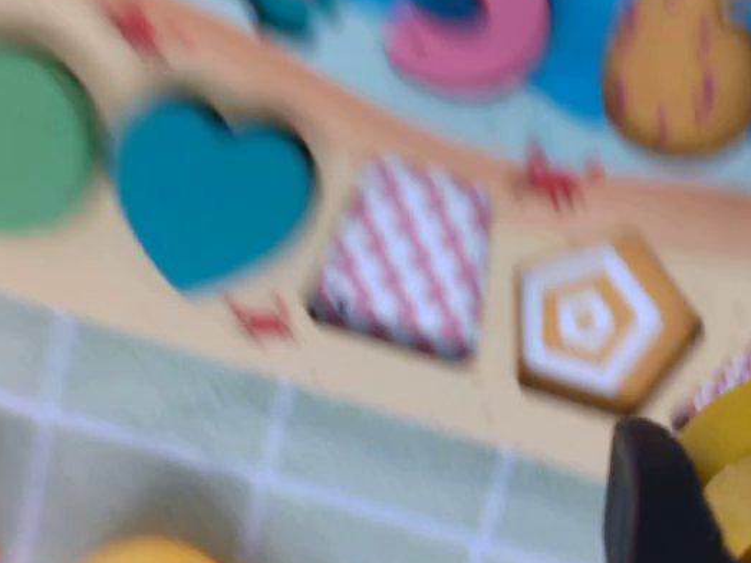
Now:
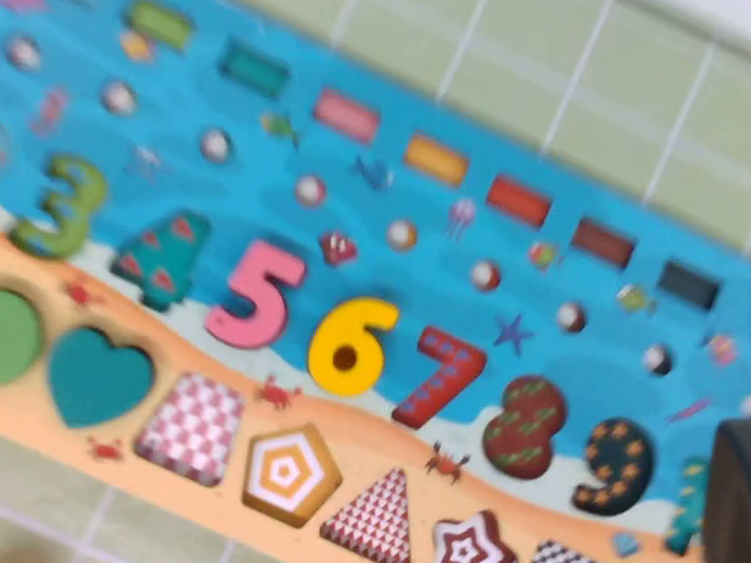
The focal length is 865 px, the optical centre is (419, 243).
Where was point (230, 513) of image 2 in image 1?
[499, 405]
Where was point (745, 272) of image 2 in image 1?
out of view
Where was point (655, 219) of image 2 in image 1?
out of view
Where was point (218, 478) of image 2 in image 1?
[469, 347]
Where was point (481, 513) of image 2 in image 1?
out of view
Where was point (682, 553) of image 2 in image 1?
out of view
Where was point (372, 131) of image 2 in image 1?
out of view
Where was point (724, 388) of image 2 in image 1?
out of view
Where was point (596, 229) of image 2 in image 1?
out of view
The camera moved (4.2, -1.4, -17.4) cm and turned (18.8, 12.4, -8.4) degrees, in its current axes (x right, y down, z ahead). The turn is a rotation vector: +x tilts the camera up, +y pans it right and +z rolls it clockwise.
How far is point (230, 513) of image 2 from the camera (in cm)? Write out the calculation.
In image 1: (499, 405)
Lens distortion: small
Without the rotation = (499, 405) rotated by (-18.8, -12.4, 8.4) degrees = (257, 730)
Shift in y = 730 - 513 = 217 px
Pixels from centre = 730 - 243 = 487 px
Depth = (focal length * move down - pixels from centre * move ahead) / shift = (865 * (-1.4) - 487 * (-17.4)) / 217 = (-1211 - (-8473.8)) / 217 = 7262.8 / 217 = 33.5 cm
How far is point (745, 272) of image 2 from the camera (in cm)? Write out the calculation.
In image 1: out of view, so can't triangulate
Estimated depth ≈ 38.5 cm
